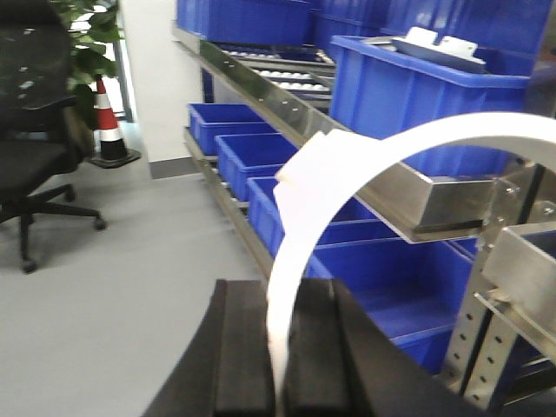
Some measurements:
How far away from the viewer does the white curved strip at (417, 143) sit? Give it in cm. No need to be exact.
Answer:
10 cm
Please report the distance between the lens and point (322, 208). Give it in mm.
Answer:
101 mm
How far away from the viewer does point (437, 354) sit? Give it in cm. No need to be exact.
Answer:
97 cm
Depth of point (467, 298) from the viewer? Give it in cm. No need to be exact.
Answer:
76 cm
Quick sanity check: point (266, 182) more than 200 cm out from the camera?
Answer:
no
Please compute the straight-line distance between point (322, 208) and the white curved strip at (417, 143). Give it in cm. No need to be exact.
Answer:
3 cm
